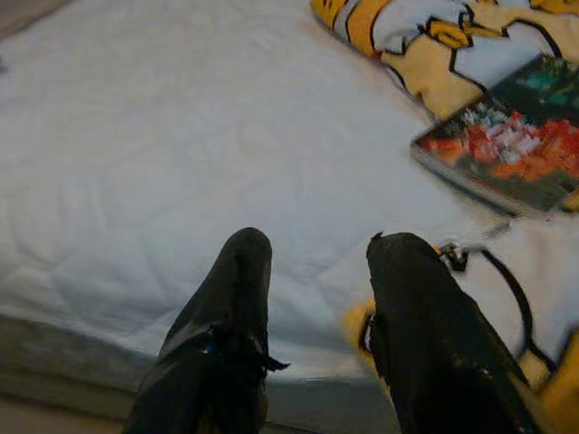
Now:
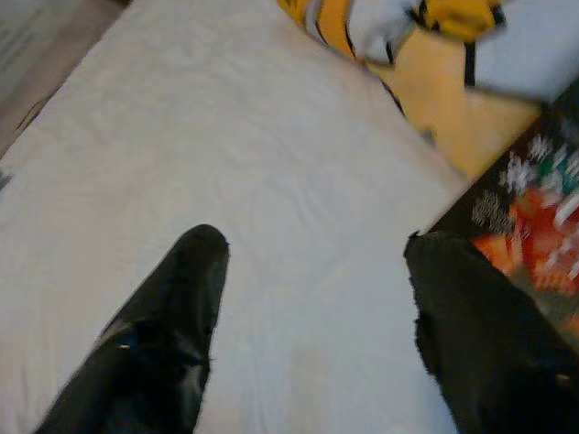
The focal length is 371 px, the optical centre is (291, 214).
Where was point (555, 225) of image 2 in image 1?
[485, 137]
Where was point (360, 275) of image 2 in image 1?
[368, 162]
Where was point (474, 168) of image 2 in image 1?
[446, 112]
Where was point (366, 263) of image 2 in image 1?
[373, 156]
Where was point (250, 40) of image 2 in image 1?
[276, 25]
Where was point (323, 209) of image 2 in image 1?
[342, 129]
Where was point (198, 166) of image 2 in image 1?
[234, 93]
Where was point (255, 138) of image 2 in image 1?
[285, 84]
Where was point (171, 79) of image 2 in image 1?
[198, 33]
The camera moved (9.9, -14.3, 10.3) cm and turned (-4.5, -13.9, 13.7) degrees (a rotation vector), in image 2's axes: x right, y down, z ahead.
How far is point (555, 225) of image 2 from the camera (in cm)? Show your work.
Match in image 1: (485, 137)
Lens distortion: small
Corrected for the turn = (485, 137) rotated by (4.5, 13.9, -13.7) degrees = (591, 24)
Disparity in y = 24 - 225 = -201 px
Pixels from centre = 24 - 214 = -190 px
Depth = (focal length * move down - pixels from centre * move ahead) / disparity = (371 * (-14.3) - (-190) * 10.3) / (-201) = (-5305.3 - (-1957)) / (-201) = -3348.3 / (-201) = 16.7 cm
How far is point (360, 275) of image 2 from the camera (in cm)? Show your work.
Match in image 1: (368, 162)
Lens distortion: small
Corrected for the turn = (368, 162) rotated by (4.5, 13.9, -13.7) degrees = (450, 97)
Disparity in y = 97 - 275 = -178 px
Pixels from centre = 97 - 214 = -117 px
Depth = (focal length * move down - pixels from centre * move ahead) / disparity = (371 * (-14.3) - (-117) * 10.3) / (-178) = (-5305.3 - (-1205.1)) / (-178) = -4100.2 / (-178) = 23.0 cm
